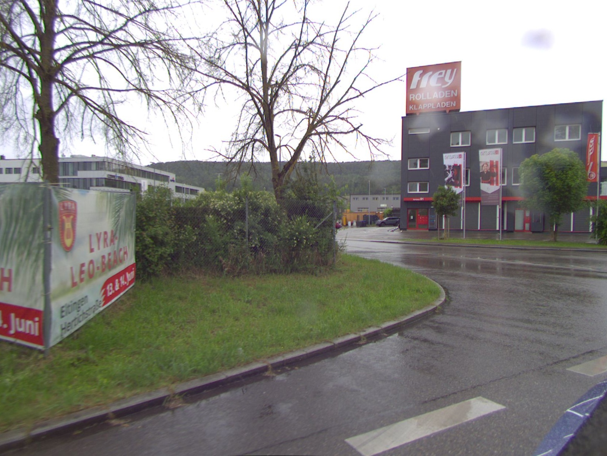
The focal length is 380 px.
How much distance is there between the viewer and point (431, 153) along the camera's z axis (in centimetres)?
4136

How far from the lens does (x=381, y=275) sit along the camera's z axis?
10706 mm

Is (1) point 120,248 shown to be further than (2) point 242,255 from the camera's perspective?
No

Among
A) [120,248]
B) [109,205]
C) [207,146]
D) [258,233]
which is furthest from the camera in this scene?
[207,146]

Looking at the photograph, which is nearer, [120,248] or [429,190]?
[120,248]

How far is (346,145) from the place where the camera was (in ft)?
46.9

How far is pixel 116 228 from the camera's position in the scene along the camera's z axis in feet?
20.1

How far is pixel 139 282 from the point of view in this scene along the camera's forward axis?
757 cm

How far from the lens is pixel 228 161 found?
14.0m

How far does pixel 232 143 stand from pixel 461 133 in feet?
116

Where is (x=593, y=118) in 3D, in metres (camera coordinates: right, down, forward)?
(26.99, -9.87, 37.14)

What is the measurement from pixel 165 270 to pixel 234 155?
6.51m

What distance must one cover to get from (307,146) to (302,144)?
2.22m

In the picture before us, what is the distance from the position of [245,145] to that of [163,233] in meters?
6.49

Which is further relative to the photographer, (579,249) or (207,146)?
(579,249)

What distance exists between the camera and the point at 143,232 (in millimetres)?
7804

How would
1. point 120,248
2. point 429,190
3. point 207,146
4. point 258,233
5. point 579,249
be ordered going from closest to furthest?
1. point 120,248
2. point 258,233
3. point 207,146
4. point 579,249
5. point 429,190

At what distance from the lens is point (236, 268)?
9241 mm

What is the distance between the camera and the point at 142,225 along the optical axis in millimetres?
8016

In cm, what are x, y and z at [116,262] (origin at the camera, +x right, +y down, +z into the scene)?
(-312, 56, 609)

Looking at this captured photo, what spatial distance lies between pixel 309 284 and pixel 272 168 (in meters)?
5.02

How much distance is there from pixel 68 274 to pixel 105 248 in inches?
52.3

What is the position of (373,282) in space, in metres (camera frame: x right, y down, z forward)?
(1.69, 1.28, 9.33)
